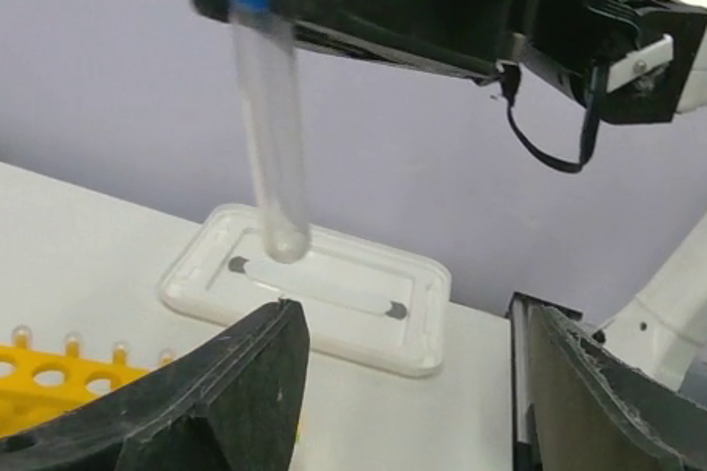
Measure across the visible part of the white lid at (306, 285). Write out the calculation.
Physical size ≈ 29.2 cm
Edge pixels: (183, 251), (444, 324)
Apparent size = √((444 - 183)² + (324 - 251)²) = 271 px
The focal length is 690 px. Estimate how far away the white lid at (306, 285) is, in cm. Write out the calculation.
Depth = focal length · physical size / apparent size = 690 · 29.2 / 271 = 74.3 cm
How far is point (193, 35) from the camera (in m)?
0.76
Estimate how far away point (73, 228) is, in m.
0.73
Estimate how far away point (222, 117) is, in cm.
79.8
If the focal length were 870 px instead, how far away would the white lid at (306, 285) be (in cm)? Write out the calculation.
Depth = focal length · physical size / apparent size = 870 · 29.2 / 271 = 93.7 cm
